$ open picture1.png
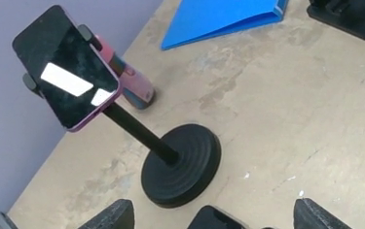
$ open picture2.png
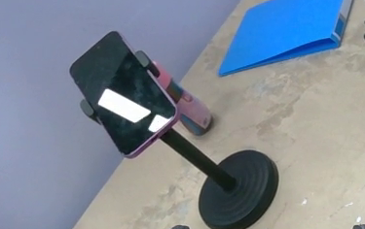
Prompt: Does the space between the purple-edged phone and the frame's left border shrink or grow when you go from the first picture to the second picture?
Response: grow

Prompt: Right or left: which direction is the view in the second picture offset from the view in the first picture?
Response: left

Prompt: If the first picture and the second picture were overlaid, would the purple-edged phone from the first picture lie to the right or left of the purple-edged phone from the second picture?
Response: left

